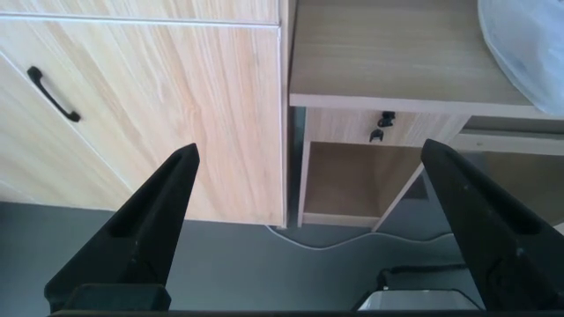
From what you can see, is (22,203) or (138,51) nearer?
(138,51)

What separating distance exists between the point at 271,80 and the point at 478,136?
41.5 cm

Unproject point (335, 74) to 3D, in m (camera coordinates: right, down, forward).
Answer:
(0.092, -0.153, 0.507)

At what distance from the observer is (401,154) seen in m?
0.820

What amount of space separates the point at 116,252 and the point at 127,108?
55.9 cm

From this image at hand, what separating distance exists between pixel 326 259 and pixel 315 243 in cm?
6.6

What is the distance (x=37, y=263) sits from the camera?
107.0cm

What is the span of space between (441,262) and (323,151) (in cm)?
57.2

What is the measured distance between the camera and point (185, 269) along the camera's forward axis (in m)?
1.041

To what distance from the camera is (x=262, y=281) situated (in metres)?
1.013

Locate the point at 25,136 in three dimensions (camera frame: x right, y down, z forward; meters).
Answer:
(-0.598, -0.065, 0.686)

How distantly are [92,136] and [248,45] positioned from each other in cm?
44.8

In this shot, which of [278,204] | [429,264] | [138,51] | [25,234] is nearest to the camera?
[138,51]

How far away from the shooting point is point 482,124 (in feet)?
1.861

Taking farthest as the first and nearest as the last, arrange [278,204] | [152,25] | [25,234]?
[25,234] > [278,204] > [152,25]

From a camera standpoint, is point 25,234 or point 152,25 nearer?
point 152,25

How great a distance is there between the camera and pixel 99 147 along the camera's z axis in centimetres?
69.0

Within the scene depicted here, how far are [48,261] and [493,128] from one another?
55.89 inches

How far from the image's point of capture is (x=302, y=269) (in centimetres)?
103.2

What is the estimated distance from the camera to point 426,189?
3.923 ft

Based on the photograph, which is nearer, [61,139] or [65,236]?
[61,139]

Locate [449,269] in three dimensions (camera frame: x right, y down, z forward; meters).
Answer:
(0.585, 0.369, 1.027)

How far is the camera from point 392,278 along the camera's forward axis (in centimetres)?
101.0
